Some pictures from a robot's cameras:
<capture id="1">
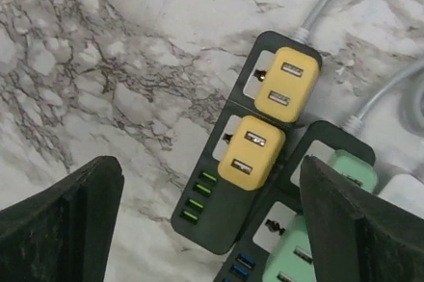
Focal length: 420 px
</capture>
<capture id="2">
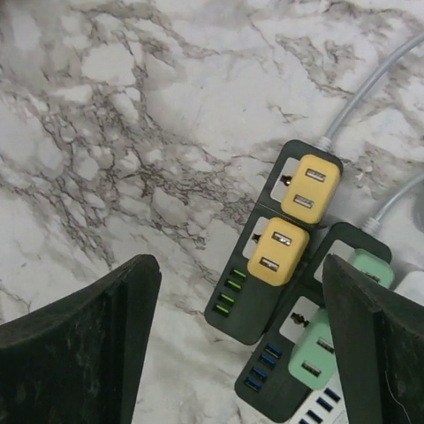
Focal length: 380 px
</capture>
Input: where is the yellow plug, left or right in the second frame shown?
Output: Right
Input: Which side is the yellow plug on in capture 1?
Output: Right
